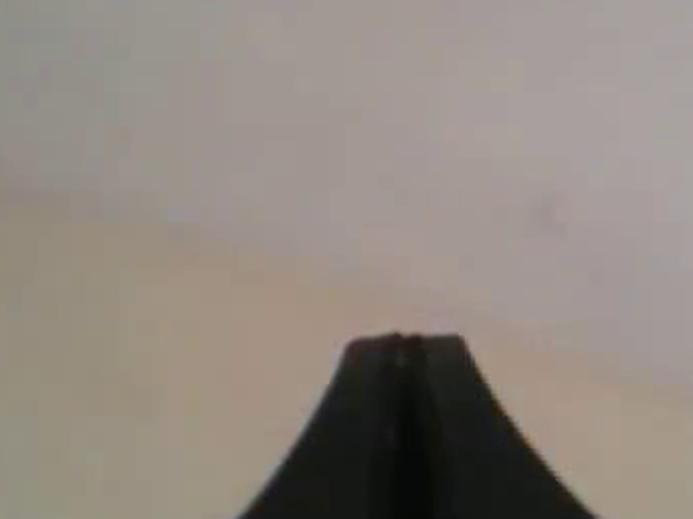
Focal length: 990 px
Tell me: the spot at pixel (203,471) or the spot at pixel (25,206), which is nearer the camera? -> spot at pixel (203,471)
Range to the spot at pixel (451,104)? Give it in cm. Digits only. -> 55.4
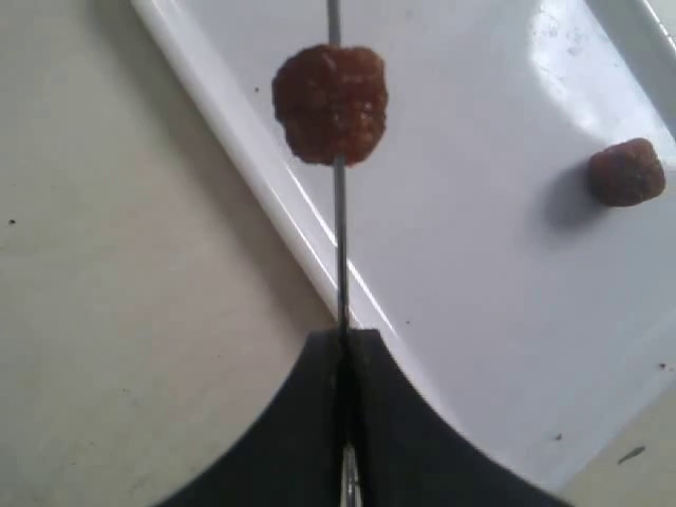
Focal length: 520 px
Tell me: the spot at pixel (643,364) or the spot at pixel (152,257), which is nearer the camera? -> spot at pixel (152,257)
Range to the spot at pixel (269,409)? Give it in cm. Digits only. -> 8.4
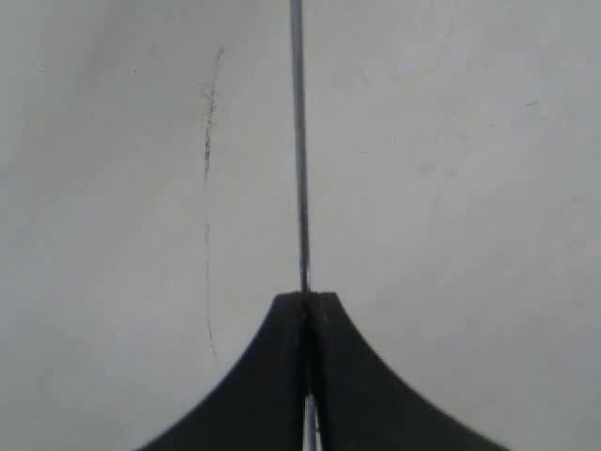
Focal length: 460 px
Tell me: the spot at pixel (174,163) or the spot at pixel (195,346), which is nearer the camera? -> spot at pixel (174,163)
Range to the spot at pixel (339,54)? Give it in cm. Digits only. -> 20.2
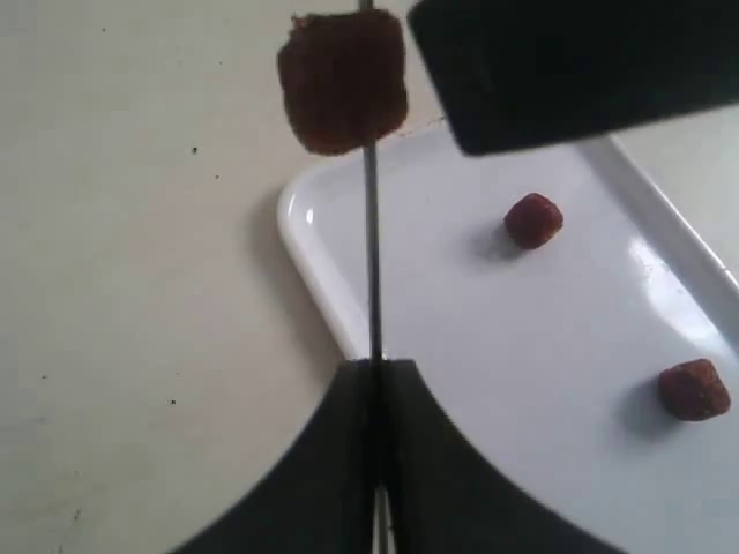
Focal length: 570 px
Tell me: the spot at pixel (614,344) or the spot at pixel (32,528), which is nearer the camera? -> spot at pixel (32,528)
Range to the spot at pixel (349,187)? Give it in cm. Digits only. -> 29.7
